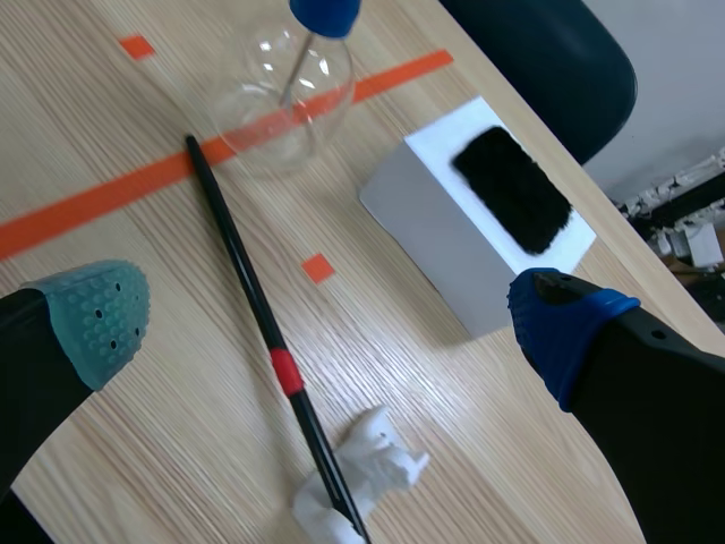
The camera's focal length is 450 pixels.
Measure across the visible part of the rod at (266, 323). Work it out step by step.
Physical size ≈ 27.1 cm
Edges: (186, 136), (351, 523)
Apparent size = sqrt((351 - 186)^2 + (523 - 136)^2) = 421 px
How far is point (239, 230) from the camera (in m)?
0.31
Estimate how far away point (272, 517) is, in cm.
25.0
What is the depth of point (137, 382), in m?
0.24
